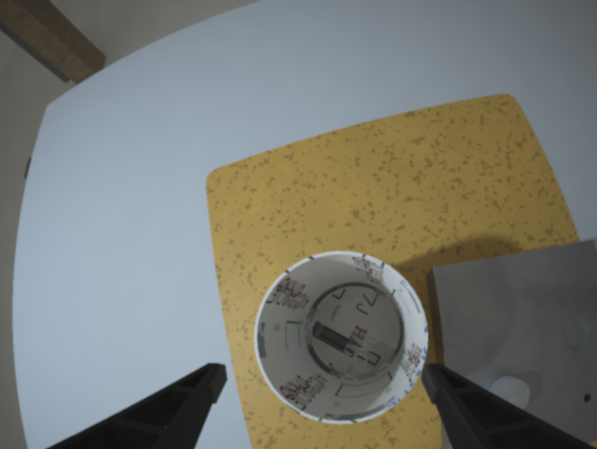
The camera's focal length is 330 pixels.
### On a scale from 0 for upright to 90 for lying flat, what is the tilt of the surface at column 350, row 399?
roughly 2 degrees

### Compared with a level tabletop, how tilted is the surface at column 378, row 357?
roughly 1 degree

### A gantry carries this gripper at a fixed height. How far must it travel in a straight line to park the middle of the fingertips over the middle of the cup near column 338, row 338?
roughly 0.9 cm

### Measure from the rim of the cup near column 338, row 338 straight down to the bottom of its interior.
roughly 11.6 cm

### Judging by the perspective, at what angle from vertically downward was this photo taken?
roughly 22 degrees

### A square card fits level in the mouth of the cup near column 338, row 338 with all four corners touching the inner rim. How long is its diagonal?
roughly 9.2 cm

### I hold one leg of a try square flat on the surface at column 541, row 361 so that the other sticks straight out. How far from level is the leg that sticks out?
roughly 90 degrees

